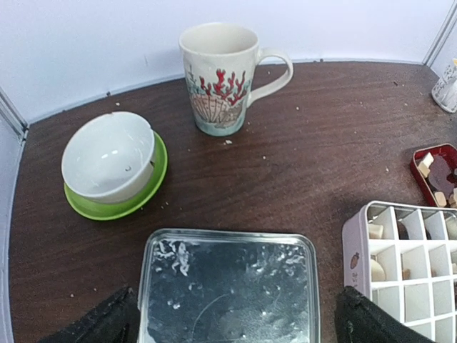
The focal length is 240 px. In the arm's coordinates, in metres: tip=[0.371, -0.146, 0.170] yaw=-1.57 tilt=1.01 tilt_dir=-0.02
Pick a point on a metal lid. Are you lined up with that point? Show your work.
Metal lid: pixel (215, 286)
Where the gripper would land if it went straight down: (233, 313)
Offset right in the image ≈ -0.019 m
Offset up in the image ≈ 0.030 m
Image right, in the arm's axes = (cos(yaw), sin(yaw)) = (cos(-1.57), sin(-1.57)) = (0.001, -1.000)
Image up, in the arm's axes = (-sin(yaw), cos(yaw)) = (1.000, 0.001)
Move = offset right × image right + offset up × image up = -0.019 × (0.001, -1.000) + 0.030 × (1.000, 0.001) = (0.030, 0.019) m
New position = tip + move = (0.371, -0.146) + (0.030, 0.019) = (0.401, -0.127) m
Length of the move = √(0.030² + 0.019²) = 0.036 m
Lined up (within 0.02 m)? 0.036 ≥ 0.02, so no
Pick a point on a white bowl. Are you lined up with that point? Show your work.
White bowl: pixel (108, 155)
Where the gripper would land if it went straight down: (233, 313)
Offset right in the image ≈ -0.167 m
Offset up in the image ≈ 0.177 m
Image right, in the arm's axes = (cos(yaw), sin(yaw)) = (cos(-1.57), sin(-1.57)) = (0.001, -1.000)
Image up, in the arm's axes = (-sin(yaw), cos(yaw)) = (1.000, 0.001)
Move = offset right × image right + offset up × image up = -0.167 × (0.001, -1.000) + 0.177 × (1.000, 0.001) = (0.177, 0.167) m
New position = tip + move = (0.371, -0.146) + (0.177, 0.167) = (0.548, 0.021) m
Length of the move = √(0.177² + 0.167²) = 0.243 m
Lined up (within 0.02 m)? 0.243 ≥ 0.02, so no
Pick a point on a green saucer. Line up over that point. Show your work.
Green saucer: pixel (96, 211)
Where the gripper would land if it went straight down: (233, 313)
Offset right in the image ≈ -0.169 m
Offset up in the image ≈ 0.103 m
Image right, in the arm's axes = (cos(yaw), sin(yaw)) = (cos(-1.57), sin(-1.57)) = (0.001, -1.000)
Image up, in the arm's axes = (-sin(yaw), cos(yaw)) = (1.000, 0.001)
Move = offset right × image right + offset up × image up = -0.169 × (0.001, -1.000) + 0.103 × (1.000, 0.001) = (0.103, 0.169) m
New position = tip + move = (0.371, -0.146) + (0.103, 0.169) = (0.474, 0.023) m
Length of the move = √(0.103² + 0.169²) = 0.198 m
Lined up before moving (within 0.02 m)? 0.198 ≥ 0.02, so no
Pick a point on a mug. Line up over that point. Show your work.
Mug: pixel (221, 80)
Where the gripper would land if it went straight down: (233, 313)
Offset right in the image ≈ -0.016 m
Offset up in the image ≈ 0.220 m
Image right, in the arm's axes = (cos(yaw), sin(yaw)) = (cos(-1.57), sin(-1.57)) = (0.001, -1.000)
Image up, in the arm's axes = (-sin(yaw), cos(yaw)) = (1.000, 0.001)
Move = offset right × image right + offset up × image up = -0.016 × (0.001, -1.000) + 0.220 × (1.000, 0.001) = (0.220, 0.016) m
New position = tip + move = (0.371, -0.146) + (0.220, 0.016) = (0.591, -0.130) m
Length of the move = √(0.220² + 0.016²) = 0.221 m
Lined up before moving (within 0.02 m)? 0.221 ≥ 0.02, so no
